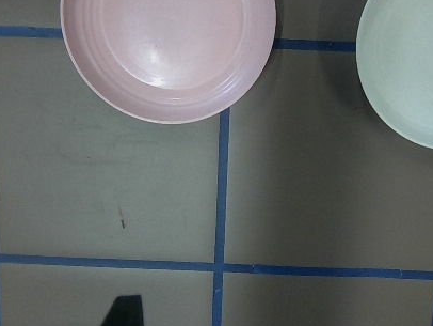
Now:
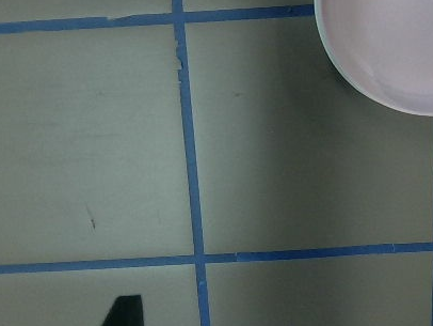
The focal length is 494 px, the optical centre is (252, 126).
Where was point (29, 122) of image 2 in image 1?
[76, 122]
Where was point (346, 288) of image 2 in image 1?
[352, 307]
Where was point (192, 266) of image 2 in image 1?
[210, 274]
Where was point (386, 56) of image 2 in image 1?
[413, 95]
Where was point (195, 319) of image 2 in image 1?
[208, 324]
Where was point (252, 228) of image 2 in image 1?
[271, 242]
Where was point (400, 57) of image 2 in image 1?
[425, 97]
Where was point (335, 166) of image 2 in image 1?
[355, 191]
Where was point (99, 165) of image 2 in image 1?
[136, 169]
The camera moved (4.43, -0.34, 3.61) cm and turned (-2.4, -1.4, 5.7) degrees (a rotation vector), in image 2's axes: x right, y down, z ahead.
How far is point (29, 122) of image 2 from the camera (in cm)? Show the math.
Same point in image 1: (76, 122)
Lens distortion: small
Without the rotation = (76, 122) rotated by (2.4, 1.4, -5.7) degrees = (89, 118)
Disparity in x = 89 - 29 = 60 px
Pixels from centre = 89 - 252 = -163 px
Depth = (focal length · move right - pixels from centre · move ahead) / disparity = (494 · 4.43 - (-163) · 3.61) / 60 = (2188.42 - (-588.43)) / 60 = 2776.85 / 60 = 46.3 cm
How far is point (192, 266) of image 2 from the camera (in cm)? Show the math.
Same point in image 1: (210, 274)
Lens distortion: small
Without the rotation = (210, 274) rotated by (2.4, 1.4, -5.7) degrees = (236, 254)
Disparity in x = 236 - 192 = 44 px
Pixels from centre = 236 - 252 = -16 px
Depth = (focal length · move right - pixels from centre · move ahead) / disparity = (494 · 4.43 - (-16) · 3.61) / 44 = (2188.42 - (-57.76)) / 44 = 2246.18 / 44 = 51.0 cm
